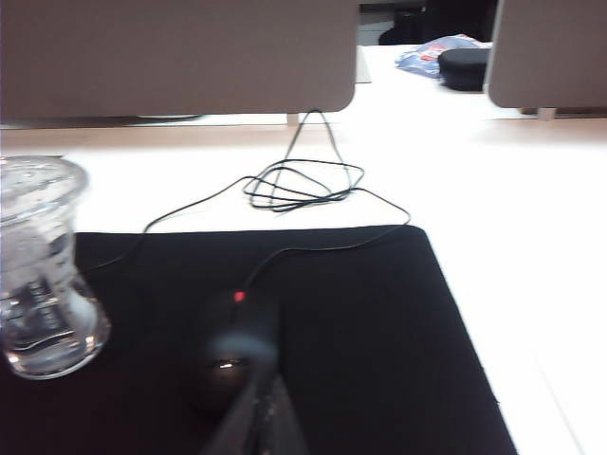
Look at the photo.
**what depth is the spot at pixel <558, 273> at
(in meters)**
Roughly 0.357 m

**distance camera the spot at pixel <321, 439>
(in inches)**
Roughly 9.3 in

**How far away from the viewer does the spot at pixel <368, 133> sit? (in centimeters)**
Roughly 66.1 cm

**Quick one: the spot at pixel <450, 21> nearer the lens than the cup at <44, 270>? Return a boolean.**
False

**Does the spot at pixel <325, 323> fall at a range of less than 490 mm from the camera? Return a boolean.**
True

